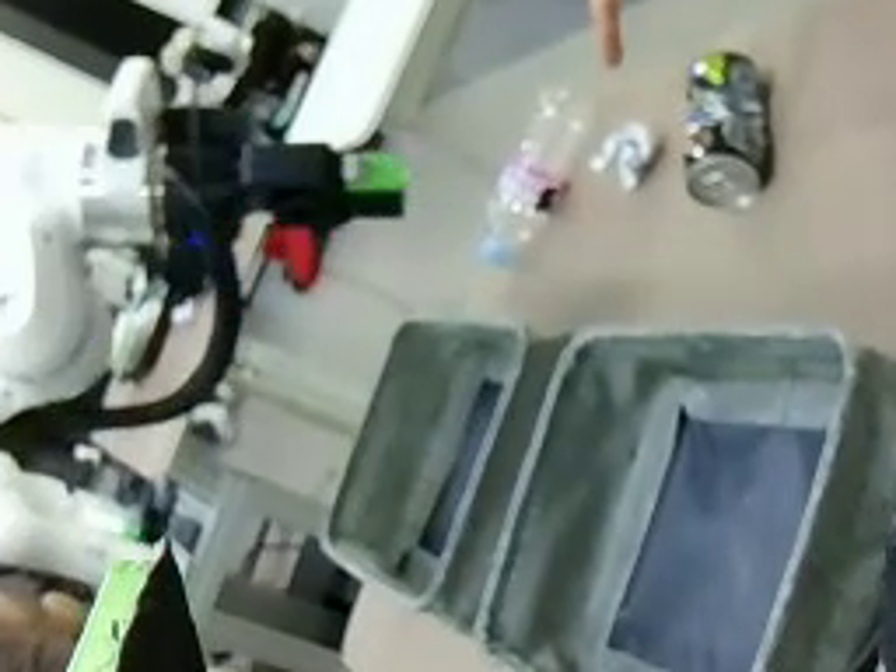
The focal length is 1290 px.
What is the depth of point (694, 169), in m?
0.86
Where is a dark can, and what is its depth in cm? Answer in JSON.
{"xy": [726, 110], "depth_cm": 88.3}
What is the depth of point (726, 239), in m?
0.88
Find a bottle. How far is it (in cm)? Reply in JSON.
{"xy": [530, 187], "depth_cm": 115.5}
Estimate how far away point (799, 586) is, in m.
0.55
